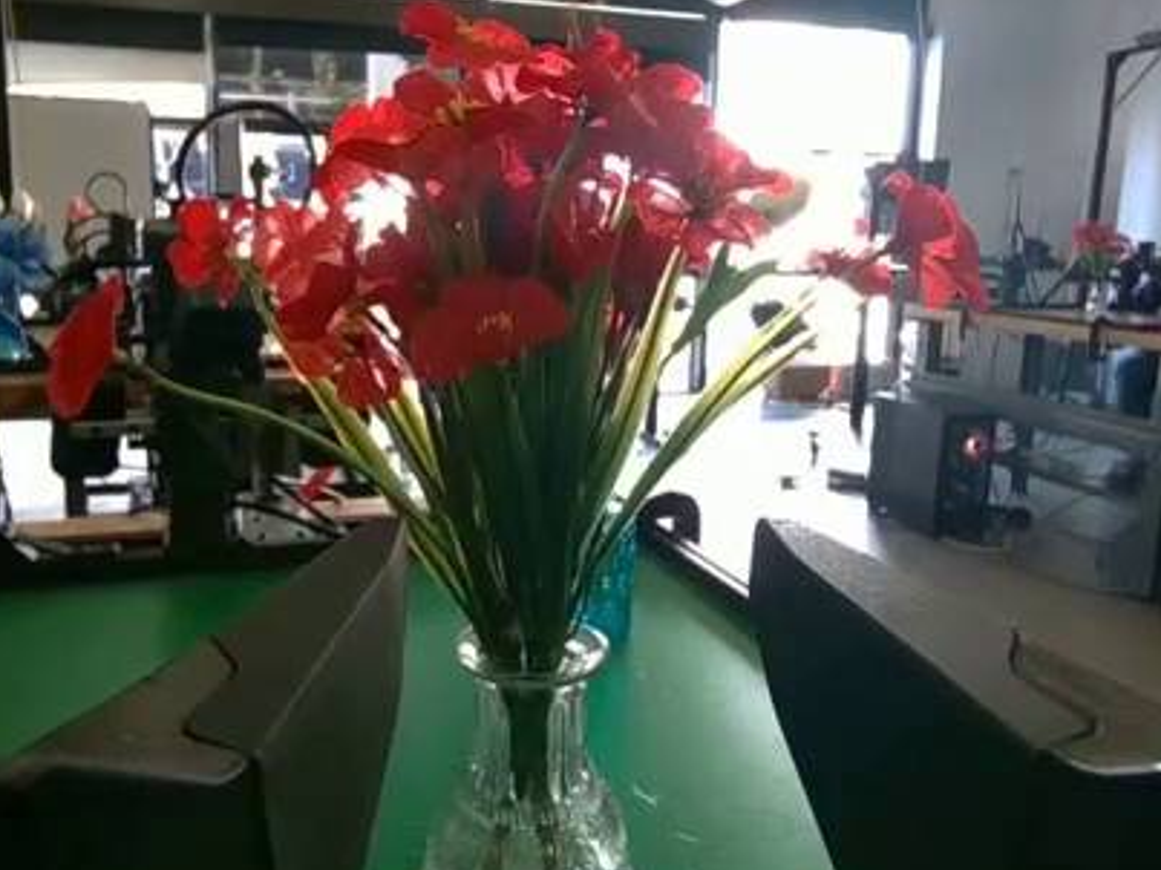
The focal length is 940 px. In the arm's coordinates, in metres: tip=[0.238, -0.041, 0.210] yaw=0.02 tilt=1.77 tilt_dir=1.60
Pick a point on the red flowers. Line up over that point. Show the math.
Red flowers: at (520, 214)
Where the gripper would land: below the picture
Error right in the picture ≈ -0.011 m
Error up in the picture ≈ 0.133 m
Picture right, in the arm's axes = (cos(yaw), sin(yaw)) = (cos(0.02), sin(0.02)) = (1.000, 0.020)
Picture up, in the arm's axes = (-sin(yaw), cos(yaw)) = (-0.020, 1.000)
Move = error right × picture right + error up × picture up = -0.011 × (1.000, 0.020) + 0.133 × (-0.020, 1.000) = (-0.014, 0.133) m
Goal = tip + move = (0.238, -0.041) + (-0.014, 0.133) = (0.224, 0.092) m
Distance to move = √((-0.014)² + 0.133²) = 0.134 m
Lined up already (within 0.02 m)? 0.134 ≥ 0.02, so no
